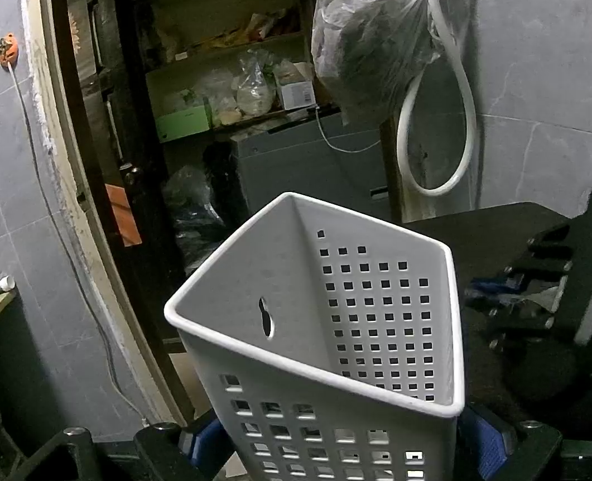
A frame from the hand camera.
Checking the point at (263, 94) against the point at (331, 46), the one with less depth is the point at (331, 46).
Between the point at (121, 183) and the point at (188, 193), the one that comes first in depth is the point at (121, 183).
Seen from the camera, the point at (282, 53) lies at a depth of 1.9 m.
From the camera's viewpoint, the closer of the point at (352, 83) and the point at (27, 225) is the point at (352, 83).
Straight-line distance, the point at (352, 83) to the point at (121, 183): 1.2 m.
